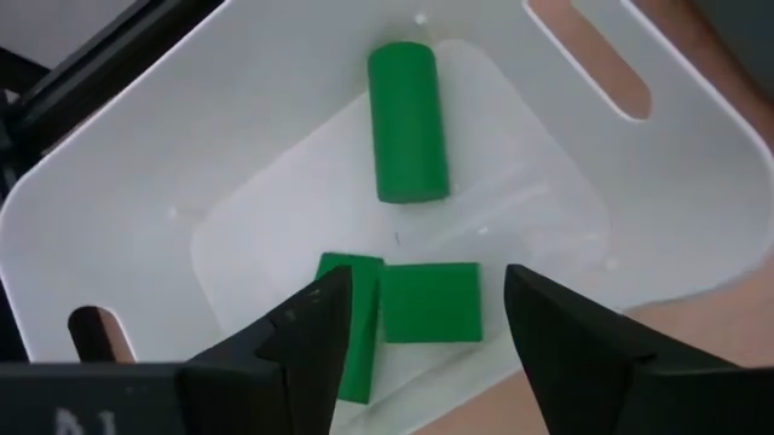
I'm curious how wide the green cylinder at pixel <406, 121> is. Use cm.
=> Approx. 2.9 cm
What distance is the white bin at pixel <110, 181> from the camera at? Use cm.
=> Approx. 14.1 cm
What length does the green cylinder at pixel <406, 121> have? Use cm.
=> Approx. 6.5 cm
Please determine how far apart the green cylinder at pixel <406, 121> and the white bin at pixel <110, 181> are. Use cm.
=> Approx. 11.2 cm
